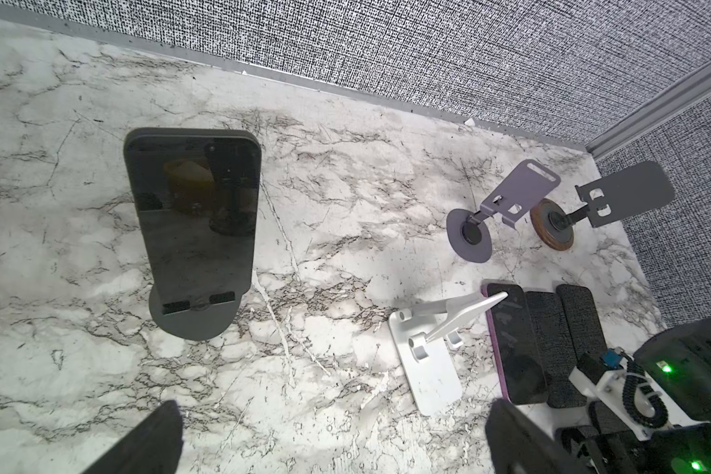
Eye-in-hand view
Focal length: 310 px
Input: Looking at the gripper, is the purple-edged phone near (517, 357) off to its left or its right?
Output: right
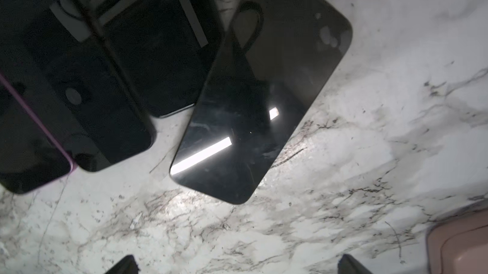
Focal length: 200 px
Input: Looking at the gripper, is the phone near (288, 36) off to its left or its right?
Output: right
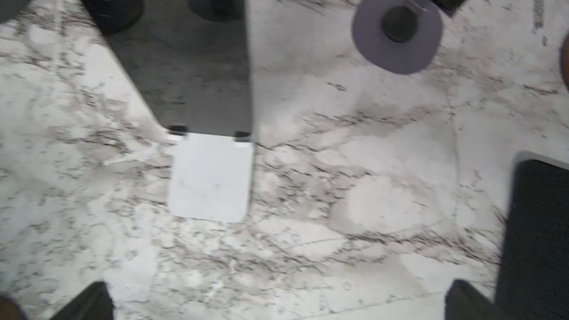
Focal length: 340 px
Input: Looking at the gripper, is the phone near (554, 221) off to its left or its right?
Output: right
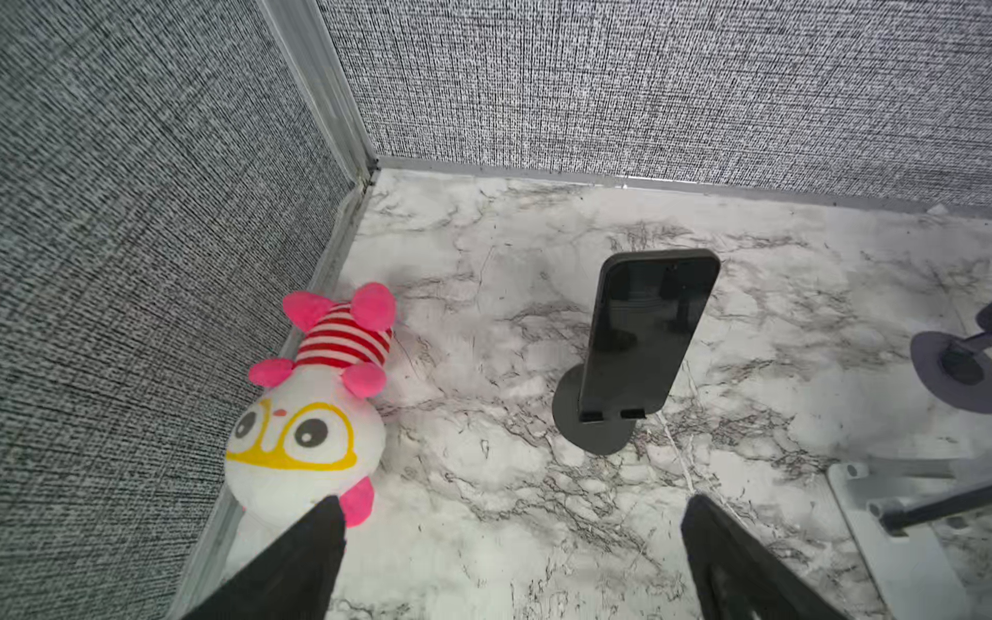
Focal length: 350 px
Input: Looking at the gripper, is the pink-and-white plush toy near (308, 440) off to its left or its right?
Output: left
